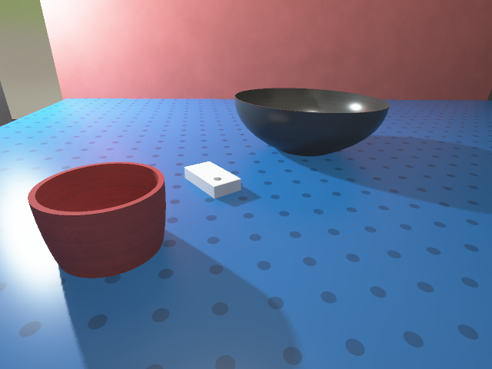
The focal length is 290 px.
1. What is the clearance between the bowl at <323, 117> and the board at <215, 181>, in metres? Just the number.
0.078
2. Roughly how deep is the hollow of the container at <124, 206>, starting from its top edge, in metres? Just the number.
0.045
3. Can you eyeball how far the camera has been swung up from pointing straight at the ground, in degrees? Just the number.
65
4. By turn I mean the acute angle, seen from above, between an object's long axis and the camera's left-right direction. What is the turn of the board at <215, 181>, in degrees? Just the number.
52
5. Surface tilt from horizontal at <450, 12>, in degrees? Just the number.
90
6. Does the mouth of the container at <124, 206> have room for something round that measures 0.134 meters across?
no
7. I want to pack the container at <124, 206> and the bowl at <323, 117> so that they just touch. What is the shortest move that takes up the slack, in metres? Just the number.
0.168
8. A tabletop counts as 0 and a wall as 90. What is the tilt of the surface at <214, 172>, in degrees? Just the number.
0
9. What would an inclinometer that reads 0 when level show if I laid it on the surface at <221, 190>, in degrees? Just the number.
90
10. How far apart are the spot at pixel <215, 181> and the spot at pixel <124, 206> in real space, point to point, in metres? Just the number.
0.132
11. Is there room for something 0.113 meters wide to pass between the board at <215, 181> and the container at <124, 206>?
no
